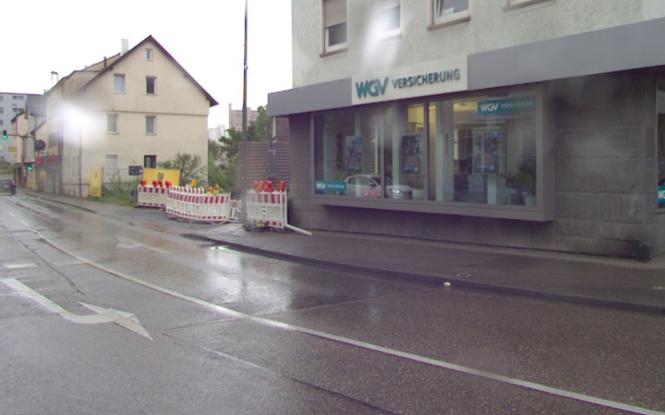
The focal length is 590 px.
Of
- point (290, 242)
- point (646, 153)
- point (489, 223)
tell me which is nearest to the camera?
point (646, 153)

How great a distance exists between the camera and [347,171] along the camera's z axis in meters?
16.0

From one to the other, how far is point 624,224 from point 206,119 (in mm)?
39445

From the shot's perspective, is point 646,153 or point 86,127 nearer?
point 646,153

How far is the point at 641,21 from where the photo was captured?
30.4 ft

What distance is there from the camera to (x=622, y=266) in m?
9.33

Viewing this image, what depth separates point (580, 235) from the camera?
33.8ft

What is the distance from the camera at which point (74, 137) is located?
4398 centimetres

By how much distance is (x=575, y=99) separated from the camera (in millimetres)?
10163

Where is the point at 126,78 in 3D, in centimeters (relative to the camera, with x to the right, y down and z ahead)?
(-1508, -917, 4211)

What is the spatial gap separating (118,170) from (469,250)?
118ft

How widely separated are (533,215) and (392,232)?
3.85 metres

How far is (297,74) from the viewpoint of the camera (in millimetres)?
16392

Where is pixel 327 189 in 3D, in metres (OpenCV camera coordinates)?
(-0.14, -0.47, 15.02)

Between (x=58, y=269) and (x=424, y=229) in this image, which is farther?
(x=424, y=229)

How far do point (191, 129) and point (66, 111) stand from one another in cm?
1054

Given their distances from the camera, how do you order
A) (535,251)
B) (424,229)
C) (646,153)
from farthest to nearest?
1. (424,229)
2. (535,251)
3. (646,153)

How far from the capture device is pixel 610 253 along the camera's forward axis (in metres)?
9.86

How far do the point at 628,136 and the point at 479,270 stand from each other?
314 centimetres

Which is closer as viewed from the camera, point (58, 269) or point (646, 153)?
point (646, 153)

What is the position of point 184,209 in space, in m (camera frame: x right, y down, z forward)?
(-5.99, 0.06, 23.64)

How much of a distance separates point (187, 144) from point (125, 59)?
24.8ft

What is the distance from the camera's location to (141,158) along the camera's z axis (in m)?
43.1
